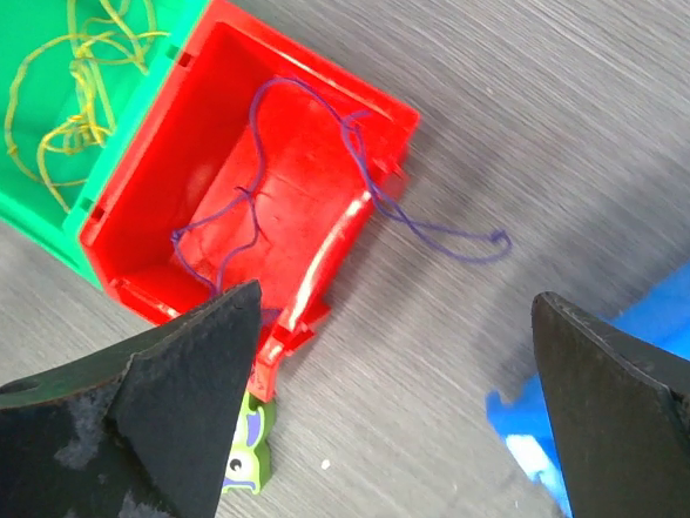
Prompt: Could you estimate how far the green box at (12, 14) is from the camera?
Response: 0.28 m

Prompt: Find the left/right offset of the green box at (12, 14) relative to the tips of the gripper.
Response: left: 0.21 m

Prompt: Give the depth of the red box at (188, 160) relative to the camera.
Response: 0.29 m

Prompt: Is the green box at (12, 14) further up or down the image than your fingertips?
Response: up

